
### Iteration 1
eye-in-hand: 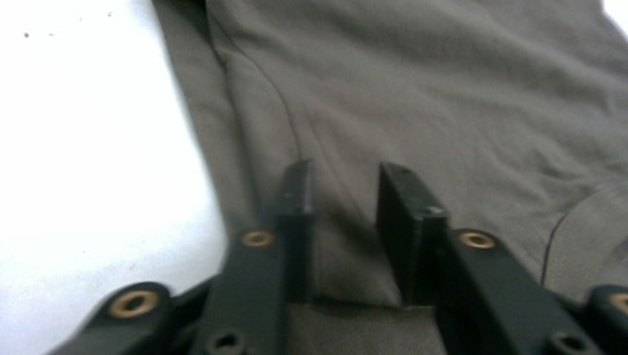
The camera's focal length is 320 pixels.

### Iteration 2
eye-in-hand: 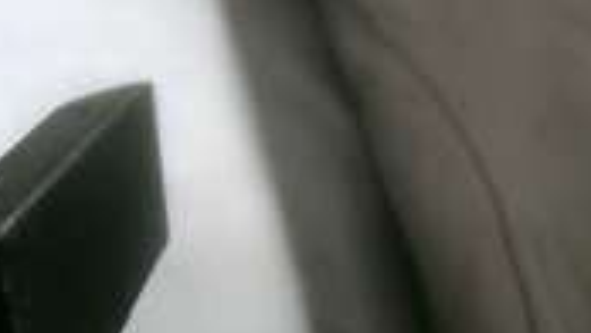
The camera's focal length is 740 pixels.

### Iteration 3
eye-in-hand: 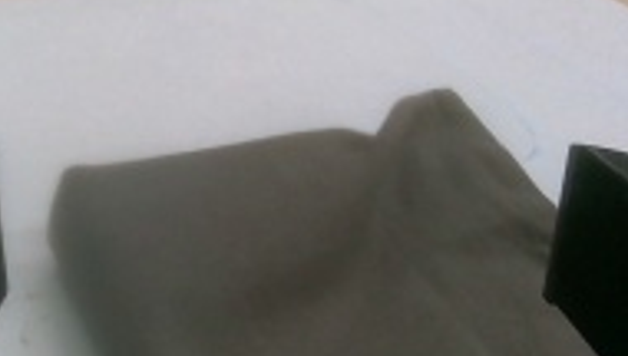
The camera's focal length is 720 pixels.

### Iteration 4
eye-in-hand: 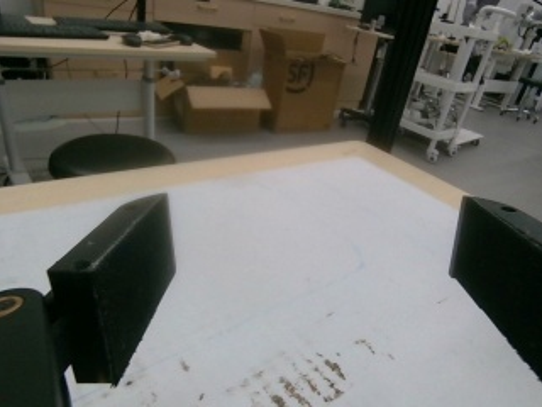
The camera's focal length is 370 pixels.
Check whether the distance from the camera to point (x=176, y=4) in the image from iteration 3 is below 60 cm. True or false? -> true
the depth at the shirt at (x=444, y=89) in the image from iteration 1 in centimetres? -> about 16.8 cm
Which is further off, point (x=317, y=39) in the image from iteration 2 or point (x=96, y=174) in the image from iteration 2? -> point (x=317, y=39) in the image from iteration 2
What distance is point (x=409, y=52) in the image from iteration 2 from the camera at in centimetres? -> about 15.2 cm
